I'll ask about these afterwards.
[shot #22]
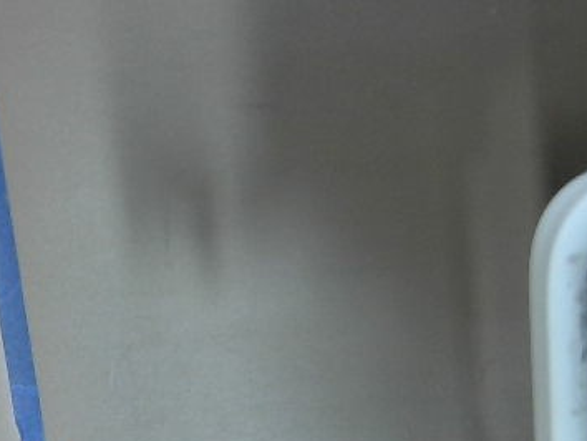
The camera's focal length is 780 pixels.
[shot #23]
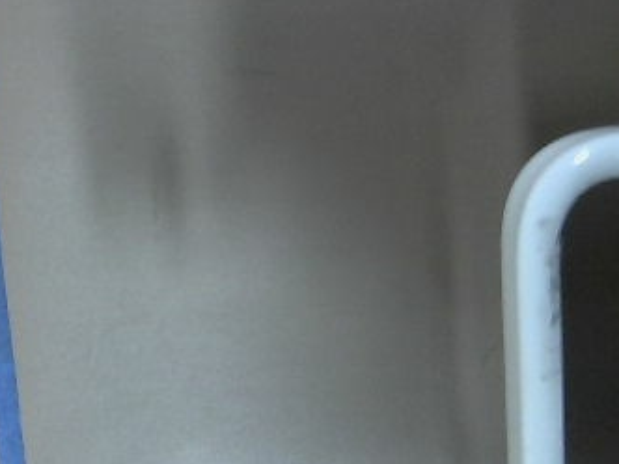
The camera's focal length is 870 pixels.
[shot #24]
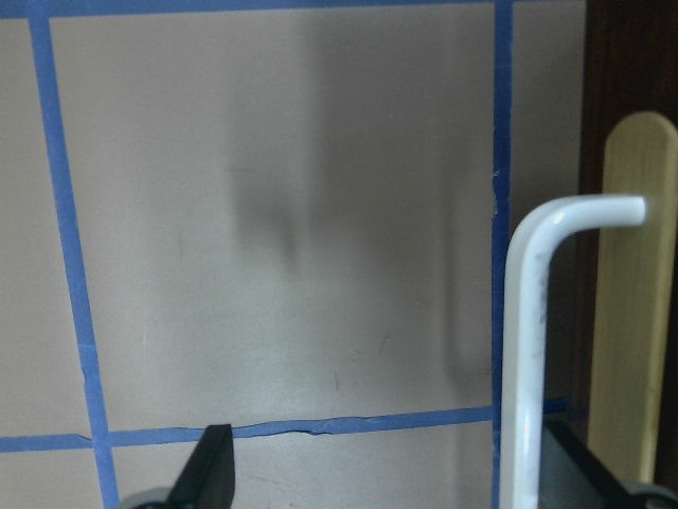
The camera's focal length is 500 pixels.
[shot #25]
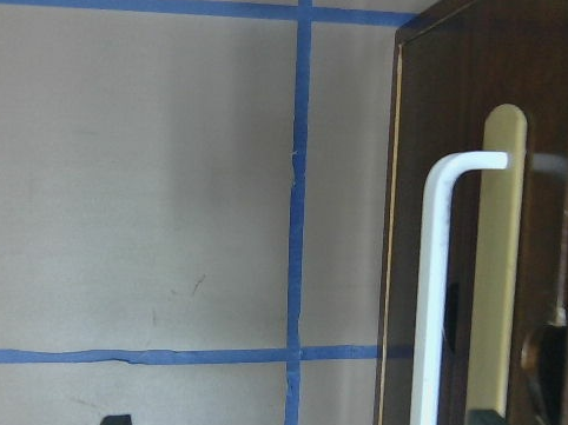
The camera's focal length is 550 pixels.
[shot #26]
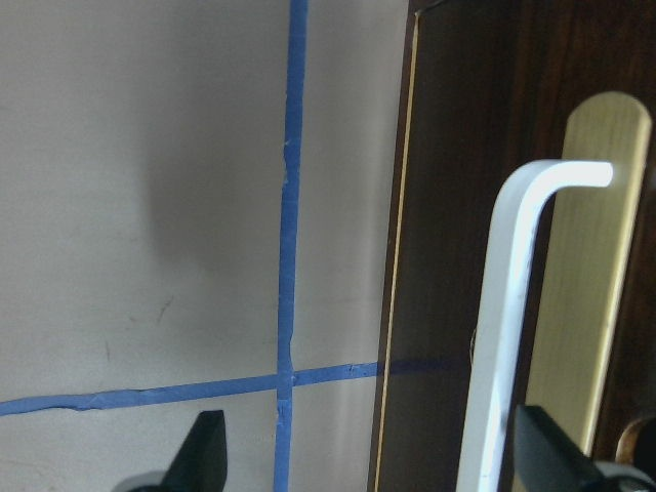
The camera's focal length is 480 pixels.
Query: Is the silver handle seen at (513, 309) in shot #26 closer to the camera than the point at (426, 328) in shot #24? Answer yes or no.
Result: yes
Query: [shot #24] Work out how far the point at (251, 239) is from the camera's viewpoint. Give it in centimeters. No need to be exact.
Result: 29 cm
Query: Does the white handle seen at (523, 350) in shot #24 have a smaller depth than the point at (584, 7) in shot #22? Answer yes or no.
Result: yes
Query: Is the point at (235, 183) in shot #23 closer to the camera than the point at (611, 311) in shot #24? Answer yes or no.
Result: no
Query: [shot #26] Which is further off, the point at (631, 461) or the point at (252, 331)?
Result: the point at (252, 331)
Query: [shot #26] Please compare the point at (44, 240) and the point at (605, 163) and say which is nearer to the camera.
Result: the point at (605, 163)
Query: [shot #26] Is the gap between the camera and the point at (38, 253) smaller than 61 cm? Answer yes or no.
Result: yes
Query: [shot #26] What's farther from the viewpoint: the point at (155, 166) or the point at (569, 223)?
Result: the point at (155, 166)
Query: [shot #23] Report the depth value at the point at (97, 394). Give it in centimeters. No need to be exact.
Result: 32 cm
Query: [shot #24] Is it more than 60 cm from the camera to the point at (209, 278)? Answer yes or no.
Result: no
